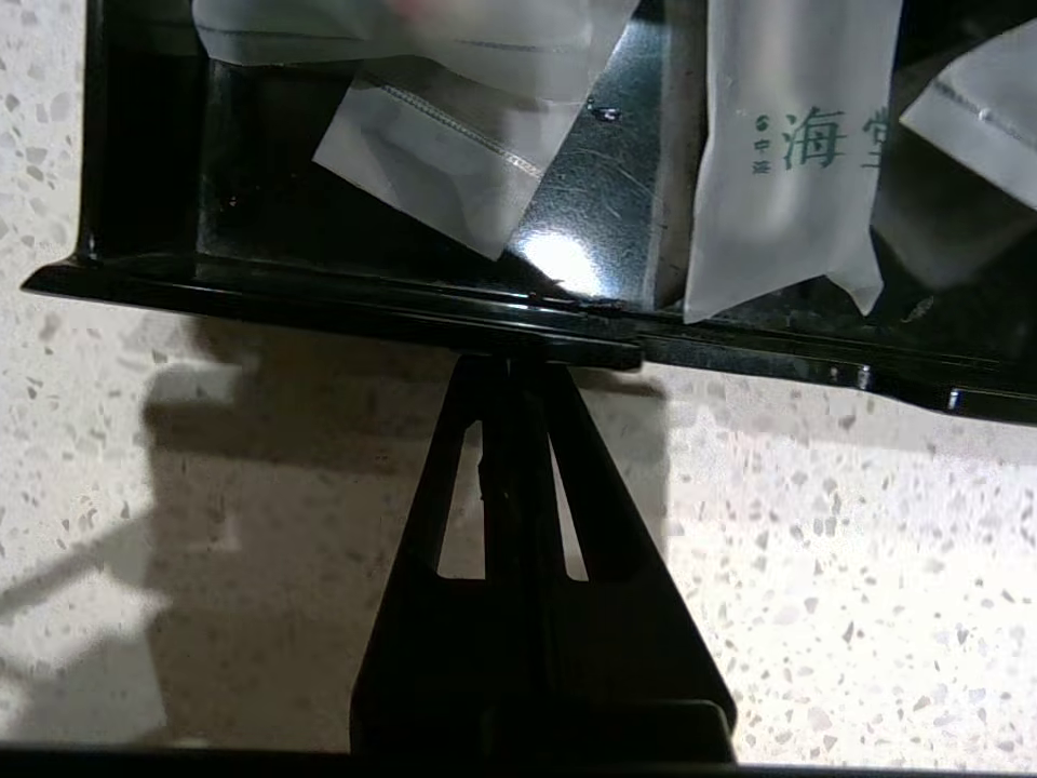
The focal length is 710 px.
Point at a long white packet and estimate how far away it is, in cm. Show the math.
Location: (446, 144)
Edges: (354, 81), (540, 181)
Apparent size = √((540 − 354)² + (181 − 81)²) = 211 px
Physical size ≈ 3.9 cm
Distance = focal length × physical size ÷ apparent size = 710 × 3.9 ÷ 211 = 13.1 cm
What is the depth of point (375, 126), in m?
0.131
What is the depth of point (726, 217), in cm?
12.2
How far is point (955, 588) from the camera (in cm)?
16.8
